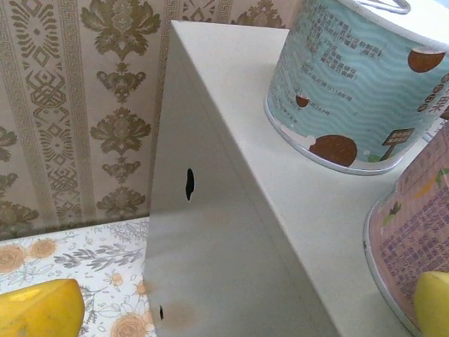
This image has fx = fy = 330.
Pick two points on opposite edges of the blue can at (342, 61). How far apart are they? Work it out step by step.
True size ≈ 6.9 cm
Edge pixels: (286, 38), (448, 105)
Size in the image = √((448 - 286)² + (105 - 38)²) = 175 px
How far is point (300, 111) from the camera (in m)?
0.138
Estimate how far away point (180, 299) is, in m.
0.269
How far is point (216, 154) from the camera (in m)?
0.161
